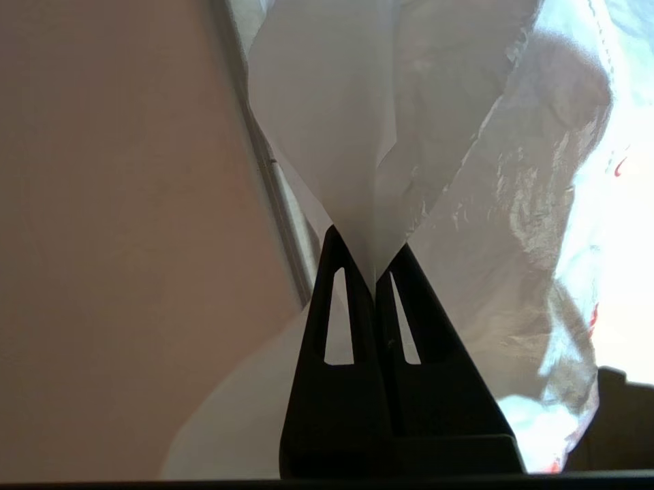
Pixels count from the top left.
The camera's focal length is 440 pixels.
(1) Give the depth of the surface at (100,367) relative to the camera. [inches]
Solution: It's roughly 13.3 inches from the lens.
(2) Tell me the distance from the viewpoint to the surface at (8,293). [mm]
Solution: Close to 288 millimetres.
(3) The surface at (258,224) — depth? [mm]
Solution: Depth: 539 millimetres.
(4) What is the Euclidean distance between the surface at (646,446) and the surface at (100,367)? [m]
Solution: About 0.545 metres, straight-line.
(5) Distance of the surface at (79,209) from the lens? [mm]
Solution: Close to 339 millimetres.
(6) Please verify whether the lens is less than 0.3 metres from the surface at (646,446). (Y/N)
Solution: N
